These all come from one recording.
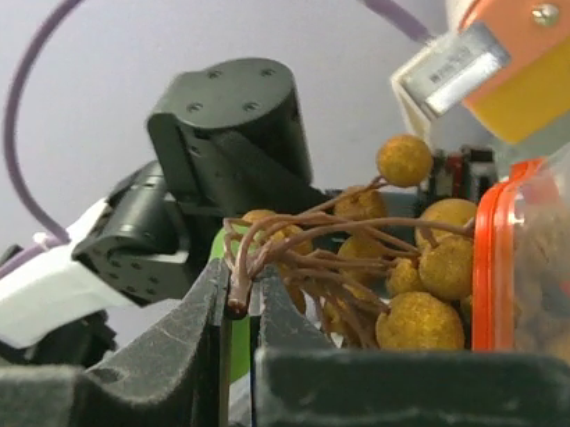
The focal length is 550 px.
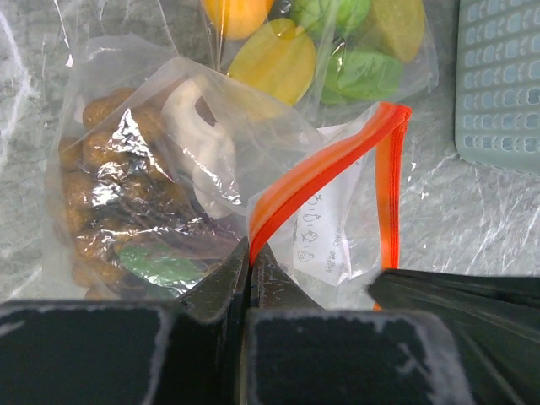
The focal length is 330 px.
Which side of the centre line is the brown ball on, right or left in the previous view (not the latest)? right
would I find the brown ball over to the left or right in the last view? left
